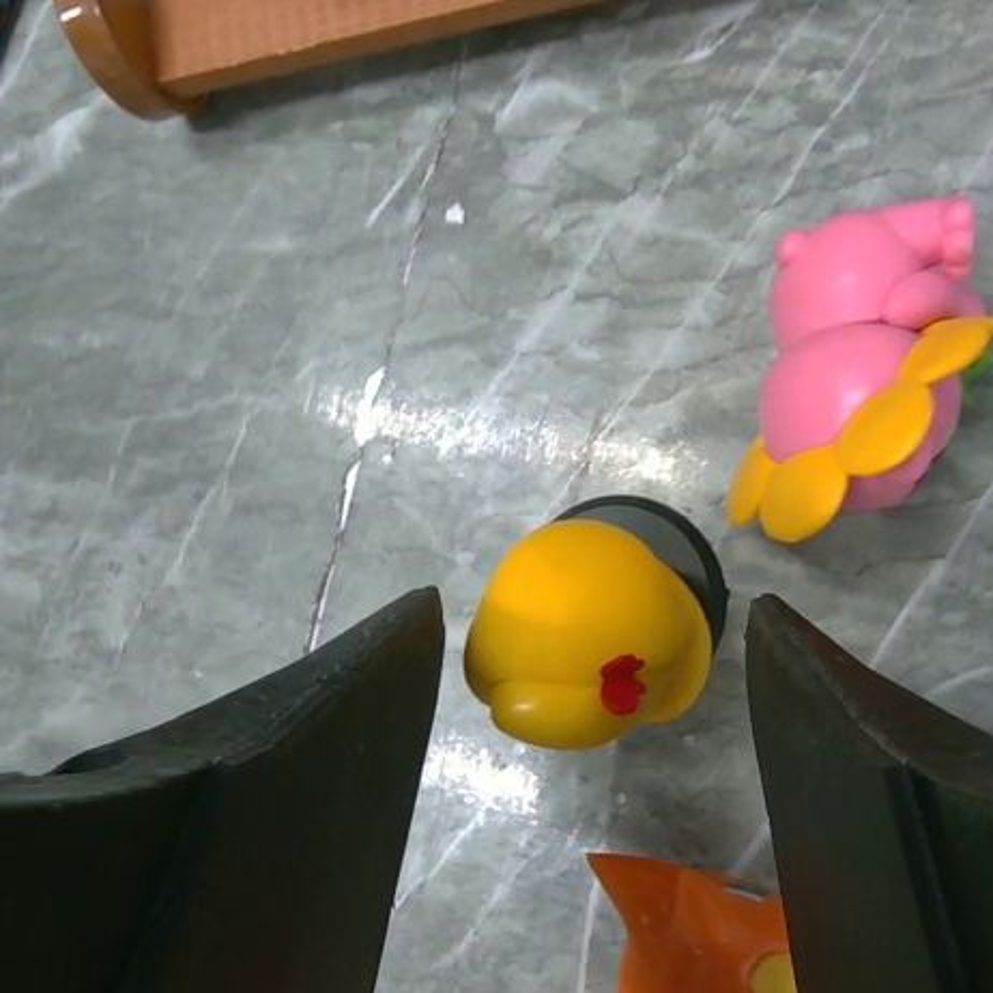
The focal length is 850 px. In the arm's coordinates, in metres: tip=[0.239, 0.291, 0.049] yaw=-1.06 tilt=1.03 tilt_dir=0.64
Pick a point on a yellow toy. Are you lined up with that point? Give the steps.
Yellow toy: pixel (585, 632)
Where the gripper would land, going straight down: (588, 616)
Gap right in the image ~ 0.005 m
Gap up in the image ~ -0.003 m
Image right, in the arm's axes = (cos(yaw), sin(yaw)) = (cos(-1.06), sin(-1.06)) = (0.489, -0.872)
Image up, in the arm's axes = (-sin(yaw), cos(yaw)) = (0.872, 0.489)
Move = gap right * image right + gap up * image up = 0.005 * (0.489, -0.872) + (-0.003) * (0.872, 0.489) = (0.000, -0.006) m
Target = tip + move = (0.239, 0.291) + (0.000, -0.006) = (0.239, 0.285) m
Distance to move = sqrt(0.000**2 + (-0.006)**2) = 0.006 m
Lined up (within 0.02 m)? 0.006 < 0.02, so yes
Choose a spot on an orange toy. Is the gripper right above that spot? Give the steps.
Orange toy: pixel (699, 957)
Where the gripper would land, going straight down: (588, 616)
Gap right in the image ~ 0.018 m
Gap up in the image ~ -0.060 m
Image right, in the arm's axes = (cos(yaw), sin(yaw)) = (cos(-1.06), sin(-1.06)) = (0.489, -0.872)
Image up, in the arm's axes = (-sin(yaw), cos(yaw)) = (0.872, 0.489)
Move = gap right * image right + gap up * image up = 0.018 * (0.489, -0.872) + (-0.060) * (0.872, 0.489) = (-0.044, -0.045) m
Target = tip + move = (0.239, 0.291) + (-0.044, -0.045) = (0.195, 0.246) m
Distance to move = sqrt((-0.044)**2 + (-0.045)**2) = 0.063 m
Lined up (within 0.02 m)? 0.063 >= 0.02, so no
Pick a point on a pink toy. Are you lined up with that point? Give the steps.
Pink toy: pixel (860, 364)
Where the gripper would land, going straight down: (588, 616)
Gap right in the image ~ 0.048 m
Gap up in the image ~ 0.041 m
Image right, in the arm's axes = (cos(yaw), sin(yaw)) = (cos(-1.06), sin(-1.06)) = (0.489, -0.872)
Image up, in the arm's axes = (-sin(yaw), cos(yaw)) = (0.872, 0.489)
Move = gap right * image right + gap up * image up = 0.048 * (0.489, -0.872) + 0.041 * (0.872, 0.489) = (0.059, -0.022) m
Target = tip + move = (0.239, 0.291) + (0.059, -0.022) = (0.298, 0.269) m
Distance to move = sqrt(0.059**2 + (-0.022)**2) = 0.063 m
Lined up (within 0.02 m)? 0.063 >= 0.02, so no
